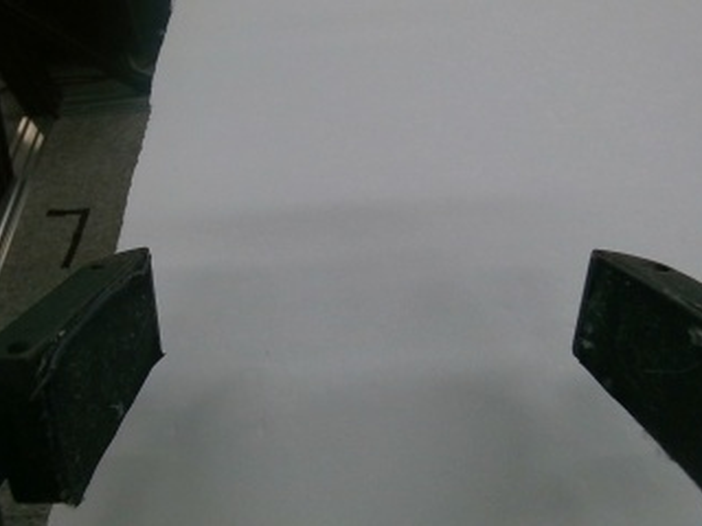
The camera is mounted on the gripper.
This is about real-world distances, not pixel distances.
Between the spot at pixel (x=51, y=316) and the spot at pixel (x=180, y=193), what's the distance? about 0.146 m
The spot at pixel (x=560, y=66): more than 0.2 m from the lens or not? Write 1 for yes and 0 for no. 1
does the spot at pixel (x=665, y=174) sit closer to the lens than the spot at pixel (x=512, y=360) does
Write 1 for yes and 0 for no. 0
